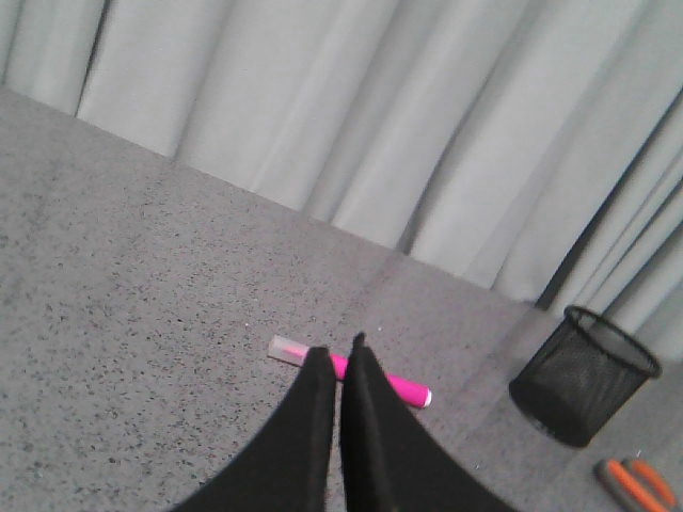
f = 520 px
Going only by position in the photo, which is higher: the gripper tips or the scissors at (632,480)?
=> the gripper tips
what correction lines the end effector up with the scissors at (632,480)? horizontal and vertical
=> right 23.7 cm / down 26.3 cm
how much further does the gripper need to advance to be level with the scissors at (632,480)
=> approx. 23.0 cm
